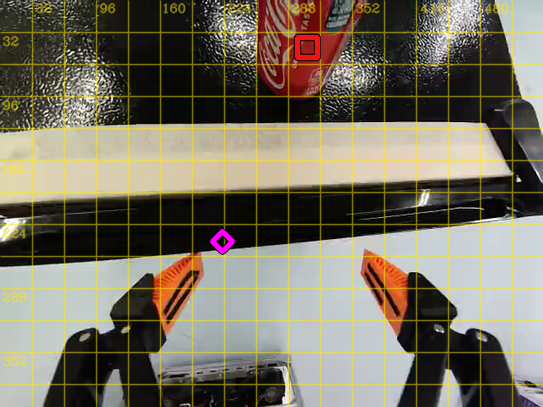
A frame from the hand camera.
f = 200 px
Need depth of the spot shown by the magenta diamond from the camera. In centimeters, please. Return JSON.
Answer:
{"answer_cm": 16.1}
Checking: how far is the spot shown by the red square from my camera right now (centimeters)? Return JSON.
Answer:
{"answer_cm": 11.5}
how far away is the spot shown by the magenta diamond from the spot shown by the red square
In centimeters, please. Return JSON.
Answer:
{"answer_cm": 13.9}
